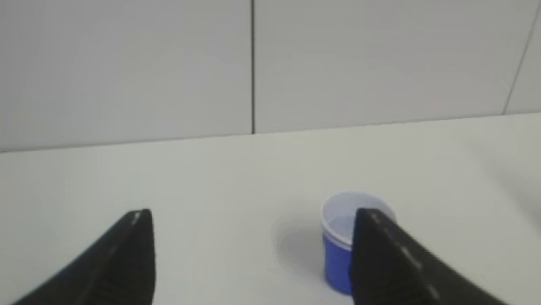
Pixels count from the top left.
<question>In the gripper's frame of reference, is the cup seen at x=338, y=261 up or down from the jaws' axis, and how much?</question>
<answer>19.7 centimetres down</answer>
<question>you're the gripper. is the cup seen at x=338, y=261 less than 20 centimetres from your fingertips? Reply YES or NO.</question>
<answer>NO</answer>
